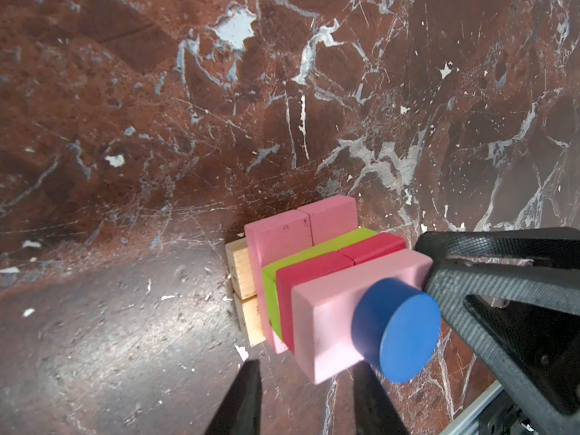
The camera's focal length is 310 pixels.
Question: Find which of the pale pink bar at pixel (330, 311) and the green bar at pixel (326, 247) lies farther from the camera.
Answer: The green bar.

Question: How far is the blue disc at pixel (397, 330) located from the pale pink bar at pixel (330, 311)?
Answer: 2.2 cm.

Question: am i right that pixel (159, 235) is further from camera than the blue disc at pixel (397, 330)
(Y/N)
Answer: Y.

